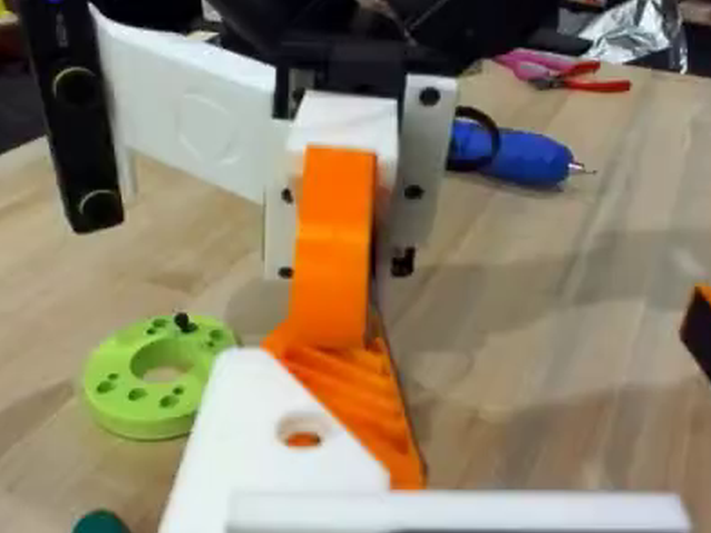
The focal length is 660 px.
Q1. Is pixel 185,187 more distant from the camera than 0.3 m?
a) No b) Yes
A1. b

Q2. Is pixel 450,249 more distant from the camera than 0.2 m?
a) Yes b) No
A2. a

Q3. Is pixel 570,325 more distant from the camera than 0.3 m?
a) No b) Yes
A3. b

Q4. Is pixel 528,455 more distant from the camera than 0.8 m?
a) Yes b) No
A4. b

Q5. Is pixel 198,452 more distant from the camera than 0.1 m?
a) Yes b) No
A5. a

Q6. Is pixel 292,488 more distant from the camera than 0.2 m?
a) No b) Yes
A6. a

